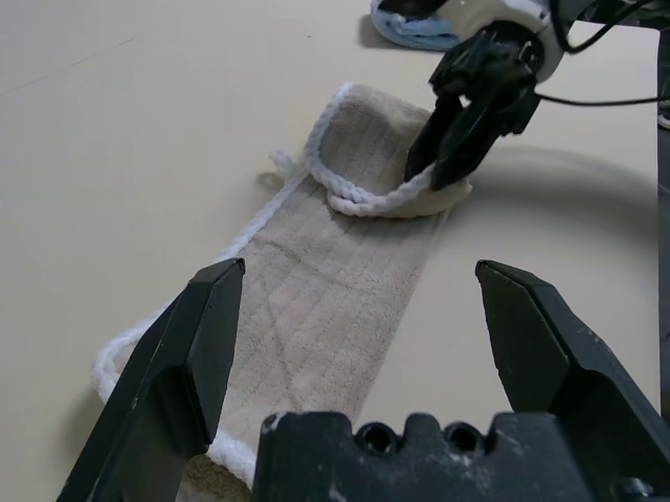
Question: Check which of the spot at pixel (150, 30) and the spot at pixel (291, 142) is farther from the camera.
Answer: The spot at pixel (150, 30).

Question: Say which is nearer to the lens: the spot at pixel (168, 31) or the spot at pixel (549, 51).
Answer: The spot at pixel (549, 51).

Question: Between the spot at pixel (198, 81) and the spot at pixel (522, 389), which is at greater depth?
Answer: The spot at pixel (198, 81).

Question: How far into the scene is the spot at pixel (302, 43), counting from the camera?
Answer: 48.9 centimeters.

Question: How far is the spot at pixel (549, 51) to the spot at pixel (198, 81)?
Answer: 31.9 centimeters.

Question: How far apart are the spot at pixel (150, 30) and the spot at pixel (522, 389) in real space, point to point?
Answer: 56.5 centimeters.

